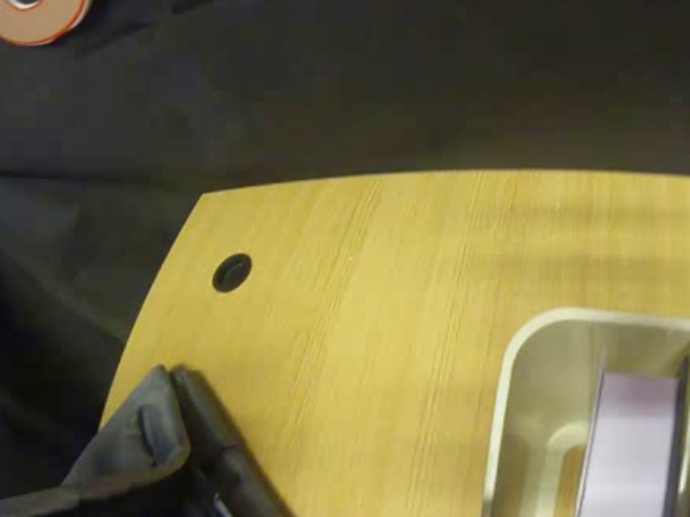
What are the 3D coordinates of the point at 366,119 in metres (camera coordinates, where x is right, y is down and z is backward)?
(0.011, -0.152, -0.480)

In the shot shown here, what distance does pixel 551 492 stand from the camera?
296 mm

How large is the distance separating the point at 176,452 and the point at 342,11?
414 millimetres

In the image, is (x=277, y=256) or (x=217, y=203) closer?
(x=277, y=256)

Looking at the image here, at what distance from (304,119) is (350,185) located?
14.0 cm

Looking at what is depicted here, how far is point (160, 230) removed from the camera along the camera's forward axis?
0.79m

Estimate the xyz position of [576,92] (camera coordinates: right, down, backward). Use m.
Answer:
(0.163, -0.154, -0.348)

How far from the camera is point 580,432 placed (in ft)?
1.00

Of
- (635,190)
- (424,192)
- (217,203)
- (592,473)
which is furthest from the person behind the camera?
(217,203)

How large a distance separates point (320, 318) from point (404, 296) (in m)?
0.09

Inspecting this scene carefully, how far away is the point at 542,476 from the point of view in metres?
0.30

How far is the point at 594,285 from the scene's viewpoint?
395mm

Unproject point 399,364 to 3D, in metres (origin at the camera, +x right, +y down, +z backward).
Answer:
(0.046, 0.104, -0.432)

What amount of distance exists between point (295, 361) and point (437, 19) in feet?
1.17

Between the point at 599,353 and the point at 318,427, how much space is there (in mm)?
286

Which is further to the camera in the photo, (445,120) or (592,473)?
(445,120)

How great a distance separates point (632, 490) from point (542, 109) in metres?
0.36

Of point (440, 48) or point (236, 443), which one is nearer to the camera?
point (440, 48)

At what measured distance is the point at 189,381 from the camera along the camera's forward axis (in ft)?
1.64

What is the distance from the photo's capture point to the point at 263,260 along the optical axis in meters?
0.60

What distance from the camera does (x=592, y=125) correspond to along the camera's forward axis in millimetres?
386

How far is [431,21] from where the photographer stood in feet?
1.06

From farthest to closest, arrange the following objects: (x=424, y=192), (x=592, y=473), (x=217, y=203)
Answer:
(x=217, y=203)
(x=424, y=192)
(x=592, y=473)
